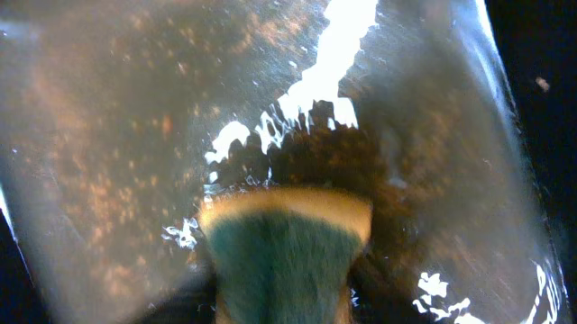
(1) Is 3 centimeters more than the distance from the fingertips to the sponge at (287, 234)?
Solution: Yes
